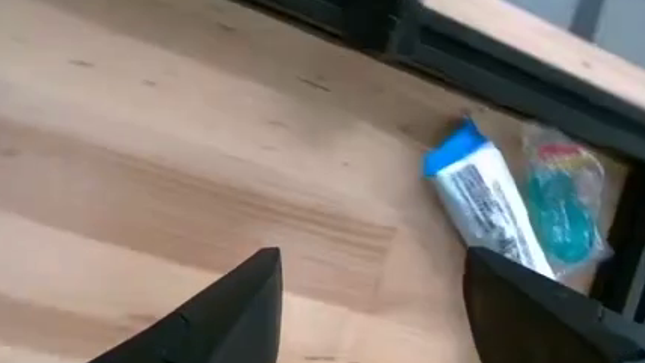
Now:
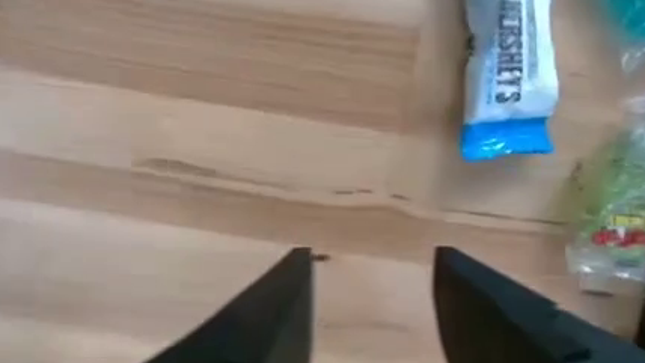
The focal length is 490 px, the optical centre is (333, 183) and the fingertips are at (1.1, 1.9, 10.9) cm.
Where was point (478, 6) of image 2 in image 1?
[476, 239]
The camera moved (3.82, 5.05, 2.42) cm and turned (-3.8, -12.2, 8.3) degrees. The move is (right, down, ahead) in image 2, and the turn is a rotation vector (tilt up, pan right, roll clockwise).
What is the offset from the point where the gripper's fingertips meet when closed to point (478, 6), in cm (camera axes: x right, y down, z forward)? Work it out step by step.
In image 1: (476, 239)
Lens distortion: small
Without the rotation = (476, 239) rotated by (3.8, 12.2, -8.3) degrees = (603, 179)
Shift in y = 179 - 6 = 173 px
Pixels from centre = 179 - 183 = -4 px
Depth = (focal length * move down - pixels from centre * move ahead) / shift = (490 * 5.05 - (-4) * 2.42) / 173 = (2474.5 - (-9.68)) / 173 = 2484.18 / 173 = 14.4 cm
Right of the camera = (x - centre x) * depth / focal length = (478 - 333) * 14.4 / 490 = 4.3 cm
Down from the camera = (y - centre y) * depth / focal length = (6 - 183) * 14.4 / 490 = -5.2 cm
Offset = (right, down, depth) - fingertips = (4.3, -5.2, 14.4) - (1.1, 1.9, 10.9) = (3.2, -7.1, 3.5) cm
Between the fingers? no
